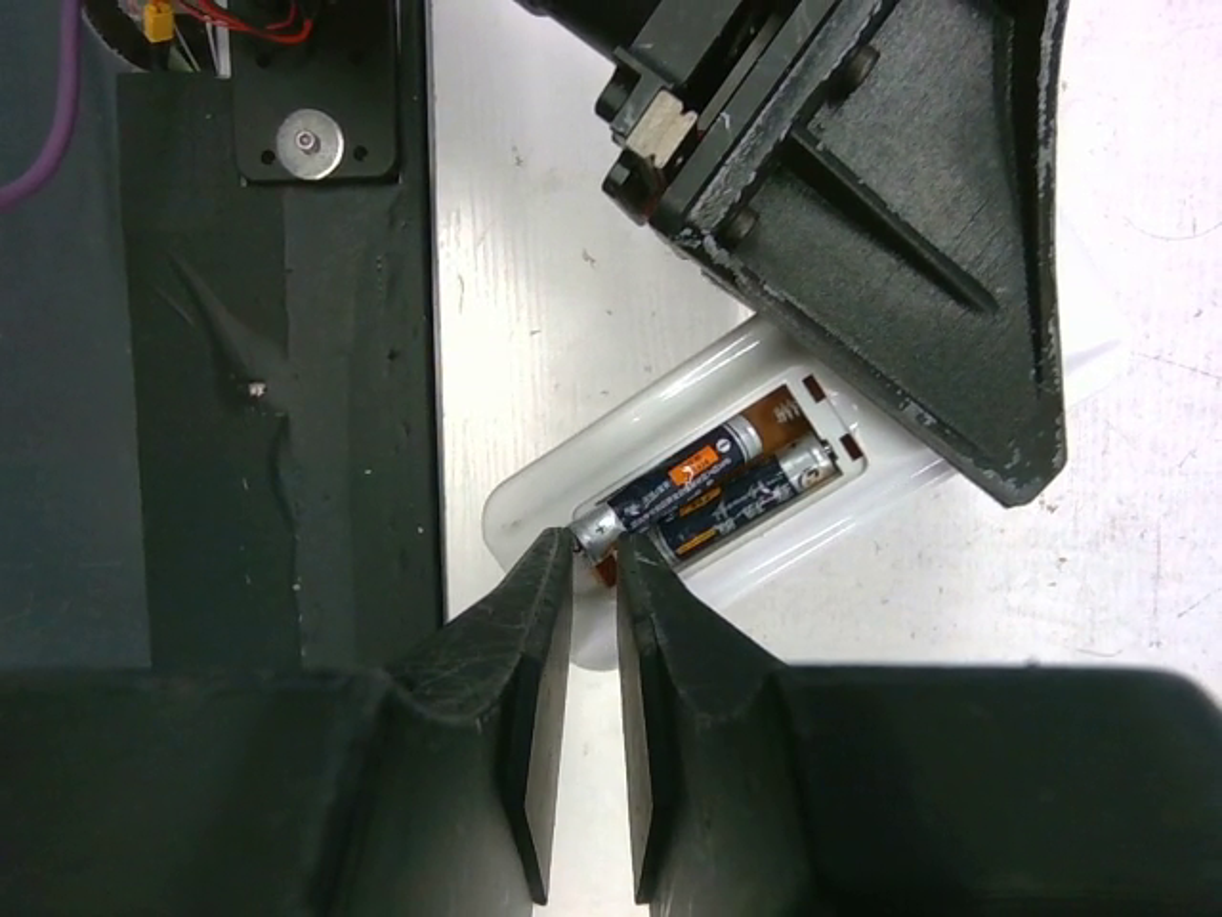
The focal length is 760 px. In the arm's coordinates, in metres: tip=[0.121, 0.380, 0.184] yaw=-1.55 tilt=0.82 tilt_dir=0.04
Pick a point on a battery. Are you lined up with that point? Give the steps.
Battery: pixel (774, 421)
Spot straight below the gripper: (592, 548)
Error right in the picture ≈ 0.037 m
Error up in the picture ≈ 0.026 m
Picture right, in the arm's axes = (cos(yaw), sin(yaw)) = (cos(-1.55), sin(-1.55)) = (0.021, -1.000)
Picture up, in the arm's axes = (-sin(yaw), cos(yaw)) = (1.000, 0.021)
Move = error right · picture right + error up · picture up = 0.037 · (0.021, -1.000) + 0.026 · (1.000, 0.021) = (0.027, -0.036) m
Target = tip + move = (0.121, 0.380) + (0.027, -0.036) = (0.148, 0.344) m
Length of the move = √(0.027² + (-0.036)²) = 0.045 m
Lined up (within 0.02 m)? 0.045 ≥ 0.02, so no
